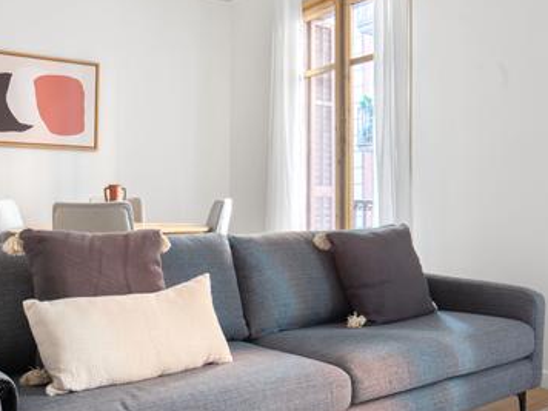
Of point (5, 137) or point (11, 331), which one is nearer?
point (11, 331)

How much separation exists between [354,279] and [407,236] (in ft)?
1.27

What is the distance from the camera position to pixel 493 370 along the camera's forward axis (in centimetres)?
247

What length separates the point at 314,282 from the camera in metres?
2.66

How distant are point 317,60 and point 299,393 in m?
3.40

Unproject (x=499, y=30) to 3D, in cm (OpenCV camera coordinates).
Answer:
(120, -93, 340)

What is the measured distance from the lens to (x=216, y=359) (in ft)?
6.51

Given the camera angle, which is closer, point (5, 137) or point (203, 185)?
point (5, 137)

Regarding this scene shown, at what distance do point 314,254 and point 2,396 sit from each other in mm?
1551

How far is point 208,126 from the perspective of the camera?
5.62 meters

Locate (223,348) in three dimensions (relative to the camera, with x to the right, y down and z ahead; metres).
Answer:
(-0.16, 0.45, 2.02)

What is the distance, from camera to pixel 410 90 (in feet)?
12.7

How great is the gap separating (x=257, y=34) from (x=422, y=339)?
3.66m

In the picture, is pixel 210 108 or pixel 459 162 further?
pixel 210 108

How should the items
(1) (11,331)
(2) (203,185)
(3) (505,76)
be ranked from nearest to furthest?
(1) (11,331) < (3) (505,76) < (2) (203,185)

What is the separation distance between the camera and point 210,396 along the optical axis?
171cm

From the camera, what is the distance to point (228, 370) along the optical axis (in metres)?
1.90

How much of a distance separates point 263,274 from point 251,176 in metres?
2.90

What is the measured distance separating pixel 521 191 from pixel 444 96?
28.7 inches

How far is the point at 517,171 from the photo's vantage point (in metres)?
3.34

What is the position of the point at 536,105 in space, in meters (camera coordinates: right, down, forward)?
(1.32, -0.51, 3.25)

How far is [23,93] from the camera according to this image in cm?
467

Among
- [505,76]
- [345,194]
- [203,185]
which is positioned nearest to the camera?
[505,76]
